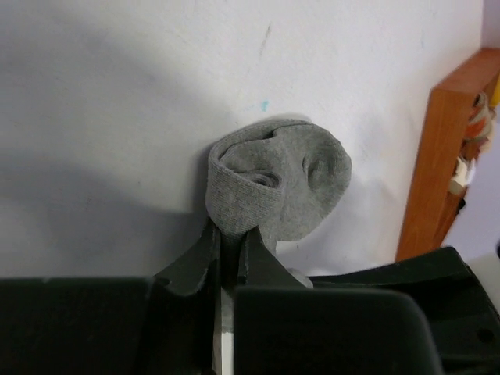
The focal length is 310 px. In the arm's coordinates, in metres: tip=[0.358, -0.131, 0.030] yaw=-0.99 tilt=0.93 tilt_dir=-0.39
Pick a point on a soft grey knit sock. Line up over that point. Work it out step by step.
Soft grey knit sock: at (280, 172)
Going straight down, the gripper lands at: (207, 211)
Error right in the image ≈ 0.032 m
Error up in the image ≈ 0.020 m
Image right, in the arm's axes = (cos(yaw), sin(yaw)) = (cos(-0.99), sin(-0.99)) = (0.549, -0.836)
Image up, in the arm's axes = (-sin(yaw), cos(yaw)) = (0.836, 0.549)
Move = error right × image right + error up × image up = 0.032 × (0.549, -0.836) + 0.020 × (0.836, 0.549) = (0.034, -0.016) m
Goal = tip + move = (0.358, -0.131) + (0.034, -0.016) = (0.392, -0.147) m
Length of the move = √(0.034² + (-0.016)²) = 0.038 m
Lined up before moving (within 0.02 m)? 0.038 ≥ 0.02, so no
